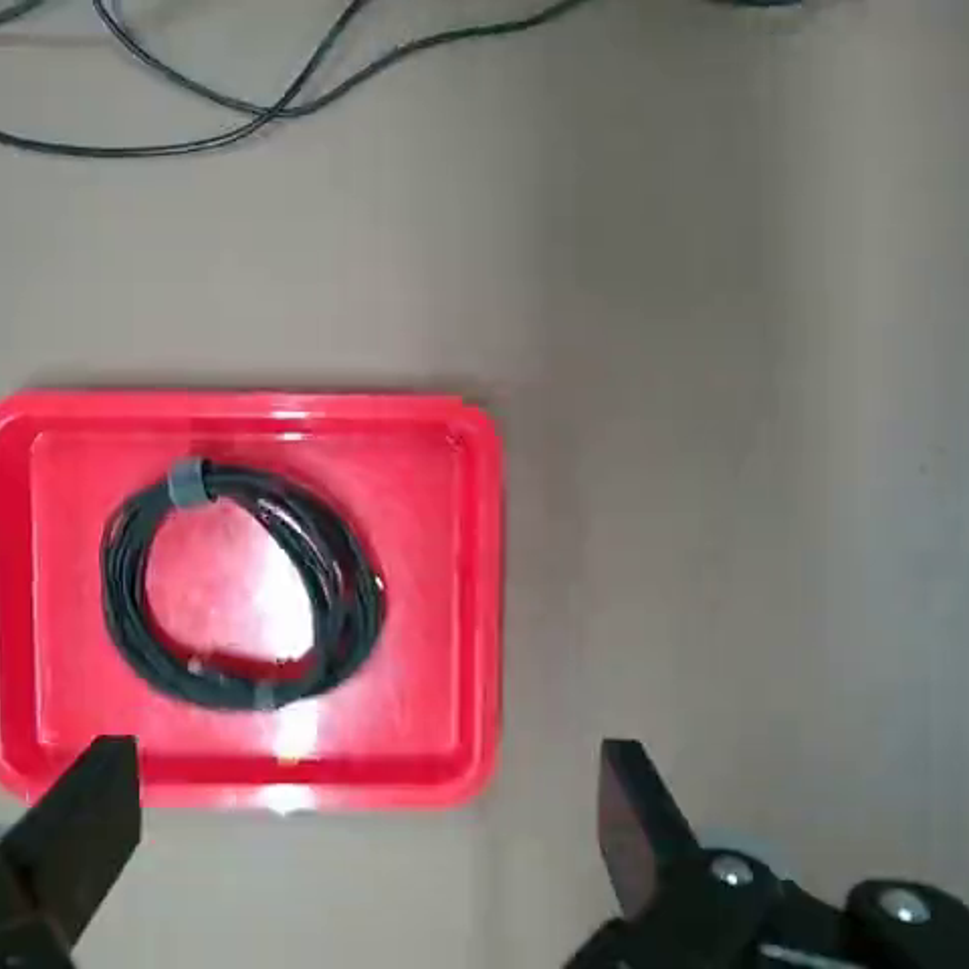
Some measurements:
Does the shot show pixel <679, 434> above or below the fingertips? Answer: Pixel <679, 434> appears above the fingertips in the shot.
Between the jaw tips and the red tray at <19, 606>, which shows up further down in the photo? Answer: In the photo, the jaw tips appear further down.
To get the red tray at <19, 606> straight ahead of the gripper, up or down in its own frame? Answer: Move down.
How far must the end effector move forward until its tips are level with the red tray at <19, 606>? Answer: Around 353 millimetres to go.
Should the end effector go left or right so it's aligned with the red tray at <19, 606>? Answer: Left for the red tray at <19, 606>.
